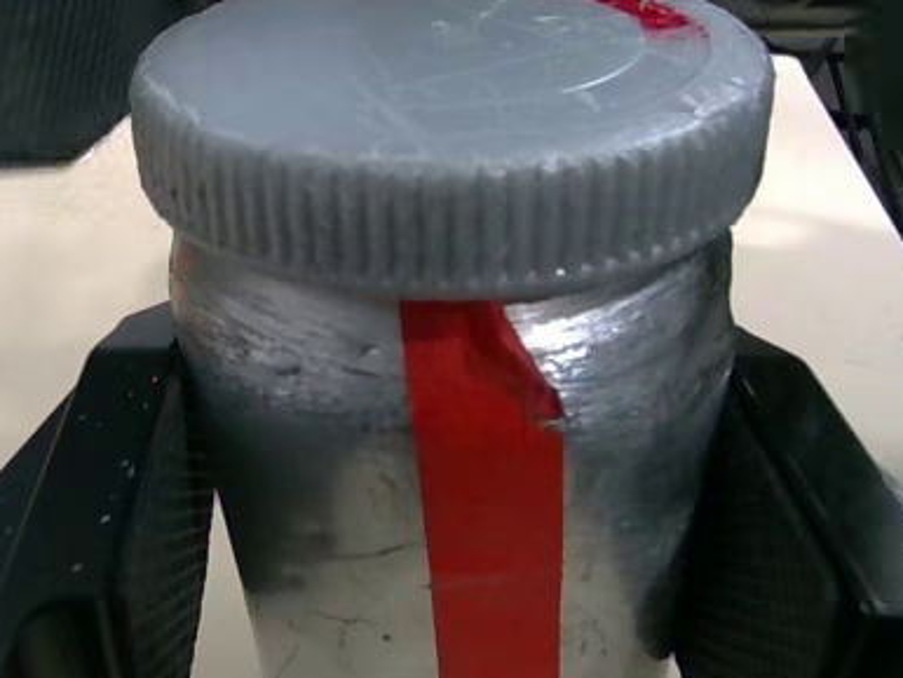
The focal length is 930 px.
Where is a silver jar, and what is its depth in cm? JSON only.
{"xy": [521, 151], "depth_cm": 5.7}
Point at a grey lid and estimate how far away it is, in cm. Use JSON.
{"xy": [437, 132], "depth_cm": 6.0}
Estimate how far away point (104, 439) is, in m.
0.07
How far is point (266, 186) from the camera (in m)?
0.06
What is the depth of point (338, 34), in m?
0.07
